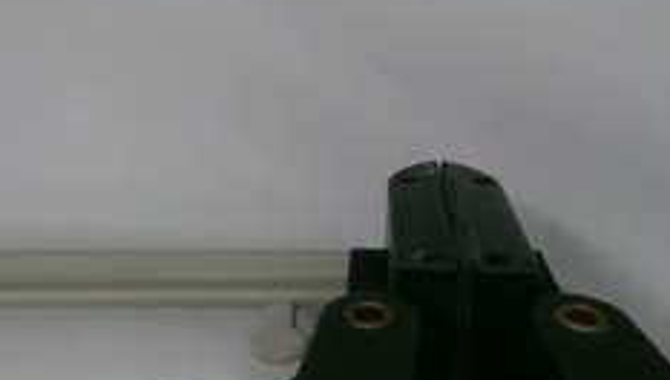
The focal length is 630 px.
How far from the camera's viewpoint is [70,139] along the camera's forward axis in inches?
6.11

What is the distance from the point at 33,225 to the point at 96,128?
27mm

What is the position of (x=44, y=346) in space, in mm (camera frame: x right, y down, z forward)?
(-52, 28, 117)

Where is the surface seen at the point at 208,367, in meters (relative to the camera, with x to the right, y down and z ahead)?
(-0.022, 0.031, 0.111)

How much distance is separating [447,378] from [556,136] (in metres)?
0.08

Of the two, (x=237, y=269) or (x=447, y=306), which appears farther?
(x=237, y=269)

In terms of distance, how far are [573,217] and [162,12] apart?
11.9 centimetres

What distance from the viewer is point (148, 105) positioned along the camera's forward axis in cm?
15.7

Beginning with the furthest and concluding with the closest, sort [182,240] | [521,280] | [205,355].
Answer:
[182,240] > [205,355] > [521,280]

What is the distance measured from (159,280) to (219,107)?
0.05 m

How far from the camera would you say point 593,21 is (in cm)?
15.5

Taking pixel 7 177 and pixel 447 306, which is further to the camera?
pixel 7 177

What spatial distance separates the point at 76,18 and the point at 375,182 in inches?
3.82

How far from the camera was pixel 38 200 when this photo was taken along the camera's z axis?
0.15 metres

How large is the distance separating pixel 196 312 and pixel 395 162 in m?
0.06

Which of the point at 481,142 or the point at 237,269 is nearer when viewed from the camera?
the point at 237,269

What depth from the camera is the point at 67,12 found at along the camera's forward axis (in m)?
0.17

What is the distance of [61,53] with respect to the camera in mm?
168

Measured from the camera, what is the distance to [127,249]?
5.33 inches

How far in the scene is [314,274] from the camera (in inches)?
4.52

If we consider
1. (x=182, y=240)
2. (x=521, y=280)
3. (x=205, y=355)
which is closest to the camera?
(x=521, y=280)

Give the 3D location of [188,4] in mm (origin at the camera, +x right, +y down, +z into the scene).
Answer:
(-40, -51, 172)

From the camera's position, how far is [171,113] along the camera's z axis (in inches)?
6.12
